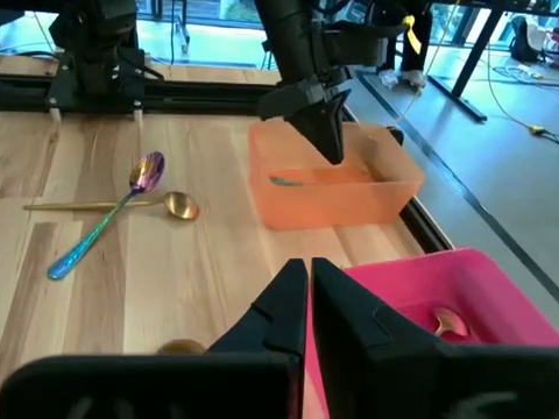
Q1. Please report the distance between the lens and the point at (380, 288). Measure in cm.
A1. Roughly 33.6 cm from the viewpoint.

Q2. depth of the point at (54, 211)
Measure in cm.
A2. I'd estimate 38.6 cm.

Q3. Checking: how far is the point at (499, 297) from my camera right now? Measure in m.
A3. The camera is 0.325 m from the point at (499, 297).

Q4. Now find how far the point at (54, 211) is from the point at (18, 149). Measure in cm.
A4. approx 12.6 cm

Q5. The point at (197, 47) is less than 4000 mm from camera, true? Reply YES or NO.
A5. YES

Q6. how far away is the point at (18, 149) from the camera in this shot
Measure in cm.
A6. I'd say 44.6 cm.

